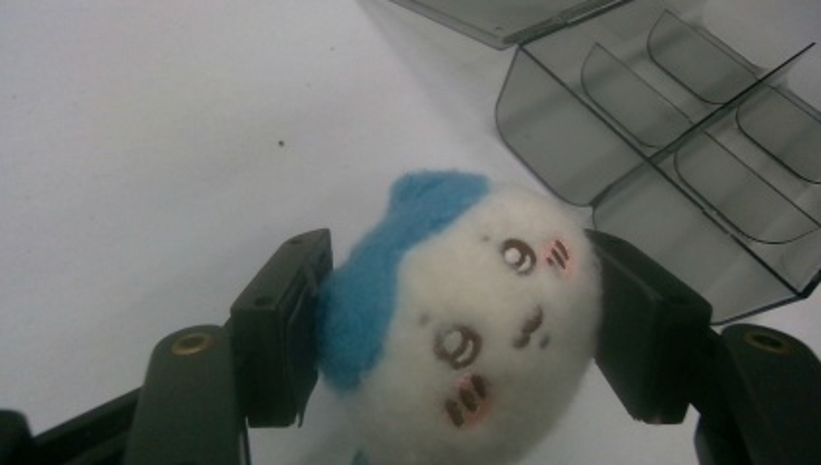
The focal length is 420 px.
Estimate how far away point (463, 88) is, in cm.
20.4
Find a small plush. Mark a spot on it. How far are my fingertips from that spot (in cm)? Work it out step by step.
Where the fingertips would meet: pixel (448, 256), depth ~ 11.2 cm
Small plush: pixel (459, 305), depth ~ 6.9 cm
Forward = object depth - fingertip depth = 6.9 - 11.2 = -4.3 cm
Right of the fingertips ~ -0.2 cm
Down from the fingertips ~ 0.5 cm
Total distance = sqrt(forward**2 + right**2 + down**2) = sqrt((-4.3)**2 + (-0.2)**2 + 0.5**2) = 4.3 cm
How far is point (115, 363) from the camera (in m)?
0.125
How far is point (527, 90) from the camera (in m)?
0.163
